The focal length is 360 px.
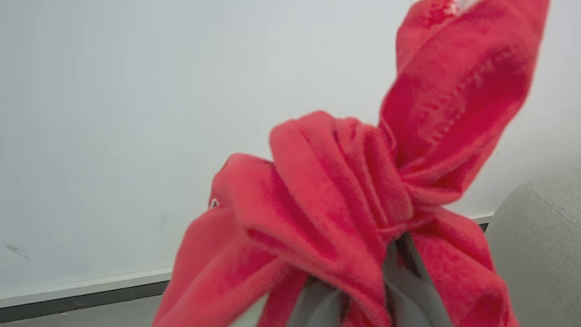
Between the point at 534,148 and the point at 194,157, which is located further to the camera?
the point at 534,148

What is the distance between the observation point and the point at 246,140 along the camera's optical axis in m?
0.711

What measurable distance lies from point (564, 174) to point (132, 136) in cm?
76.6

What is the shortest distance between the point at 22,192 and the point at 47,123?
0.147 metres

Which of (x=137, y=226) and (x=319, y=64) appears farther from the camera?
(x=137, y=226)

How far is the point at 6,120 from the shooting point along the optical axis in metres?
0.645

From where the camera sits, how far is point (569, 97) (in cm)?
76.0

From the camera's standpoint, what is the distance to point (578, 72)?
0.731 meters

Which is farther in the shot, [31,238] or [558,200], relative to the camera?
[31,238]

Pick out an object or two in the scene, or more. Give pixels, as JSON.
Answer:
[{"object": "clothing", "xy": [343, 195]}]

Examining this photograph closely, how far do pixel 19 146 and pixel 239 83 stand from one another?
374 mm

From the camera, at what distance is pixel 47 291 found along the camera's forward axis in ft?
2.609

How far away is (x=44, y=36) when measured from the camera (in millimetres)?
598

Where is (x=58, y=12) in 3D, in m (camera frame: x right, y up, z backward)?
(-0.328, 0.215, -0.585)

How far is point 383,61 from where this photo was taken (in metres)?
0.673

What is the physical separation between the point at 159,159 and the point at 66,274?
1.099ft

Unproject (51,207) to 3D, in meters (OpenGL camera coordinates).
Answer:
(-0.430, -0.082, -0.723)

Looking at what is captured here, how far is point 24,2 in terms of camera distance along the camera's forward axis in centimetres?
57.5
